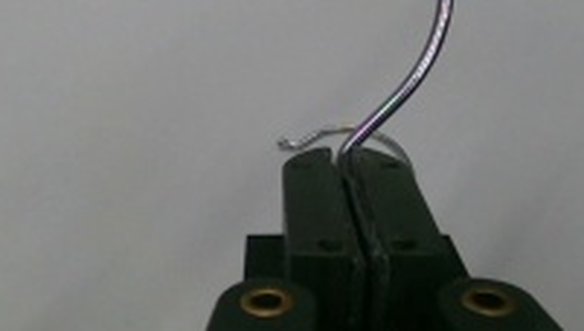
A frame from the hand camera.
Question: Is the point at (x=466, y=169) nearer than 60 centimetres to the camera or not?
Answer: yes

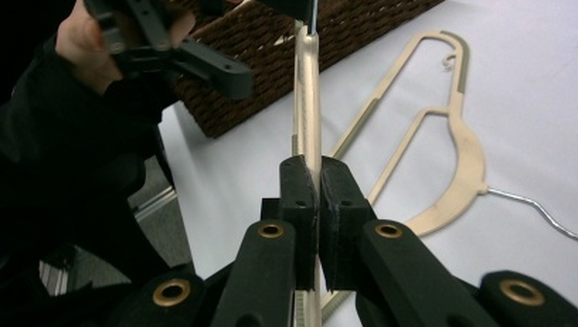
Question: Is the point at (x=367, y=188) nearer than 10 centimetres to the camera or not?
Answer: no

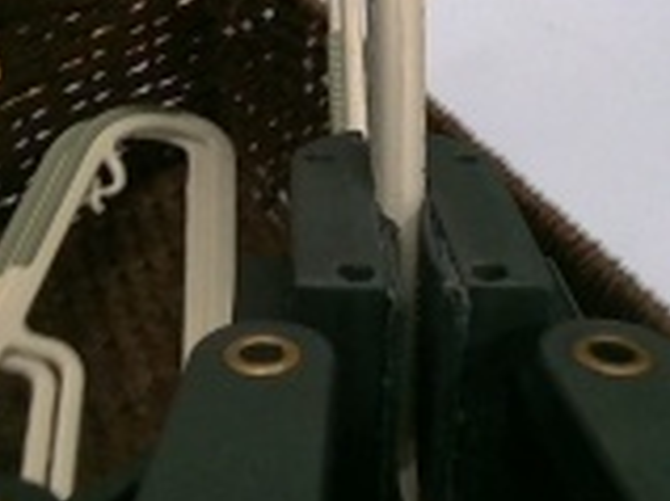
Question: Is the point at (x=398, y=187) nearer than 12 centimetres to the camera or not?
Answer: yes

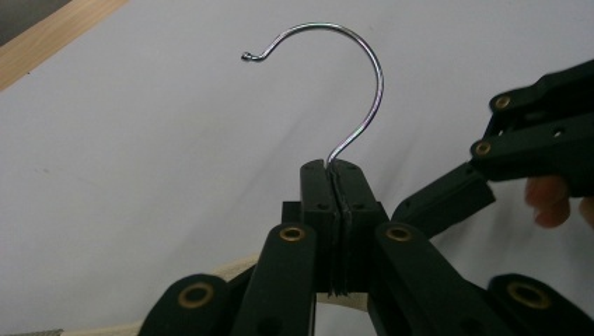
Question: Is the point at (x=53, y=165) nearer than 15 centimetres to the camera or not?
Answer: no

